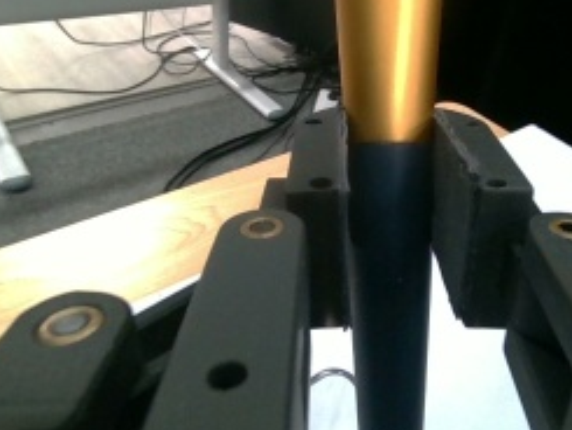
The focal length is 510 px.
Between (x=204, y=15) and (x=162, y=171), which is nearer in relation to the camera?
(x=162, y=171)

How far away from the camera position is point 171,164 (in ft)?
4.99

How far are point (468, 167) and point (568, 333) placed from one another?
33mm

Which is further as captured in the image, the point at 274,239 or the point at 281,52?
the point at 281,52

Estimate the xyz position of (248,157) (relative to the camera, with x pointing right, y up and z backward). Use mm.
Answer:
(-109, 176, -1584)

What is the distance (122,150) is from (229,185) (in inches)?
48.34

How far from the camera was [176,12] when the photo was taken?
238.3 centimetres

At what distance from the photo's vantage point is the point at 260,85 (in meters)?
1.94

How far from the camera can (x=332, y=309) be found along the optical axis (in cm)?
8.6

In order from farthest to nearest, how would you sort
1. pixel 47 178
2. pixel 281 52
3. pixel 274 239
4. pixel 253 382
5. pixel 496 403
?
pixel 281 52, pixel 47 178, pixel 496 403, pixel 274 239, pixel 253 382

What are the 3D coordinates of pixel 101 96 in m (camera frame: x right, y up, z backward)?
(-0.599, 0.391, -1.763)

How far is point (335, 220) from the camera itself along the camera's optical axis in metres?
0.08

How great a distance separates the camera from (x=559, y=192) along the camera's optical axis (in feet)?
1.32

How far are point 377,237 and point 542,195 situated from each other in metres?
0.35

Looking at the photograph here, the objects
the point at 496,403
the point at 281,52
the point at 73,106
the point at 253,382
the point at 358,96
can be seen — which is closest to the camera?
the point at 253,382

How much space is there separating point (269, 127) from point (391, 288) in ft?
5.43

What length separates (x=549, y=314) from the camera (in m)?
0.06

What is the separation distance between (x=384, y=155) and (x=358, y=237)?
1.8 centimetres

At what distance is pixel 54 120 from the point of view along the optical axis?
1.63 meters

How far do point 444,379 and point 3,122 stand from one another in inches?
62.94

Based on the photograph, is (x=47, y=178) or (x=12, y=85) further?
(x=12, y=85)

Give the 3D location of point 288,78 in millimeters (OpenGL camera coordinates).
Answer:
(14, 541, -2011)

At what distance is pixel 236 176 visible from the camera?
16.56 inches
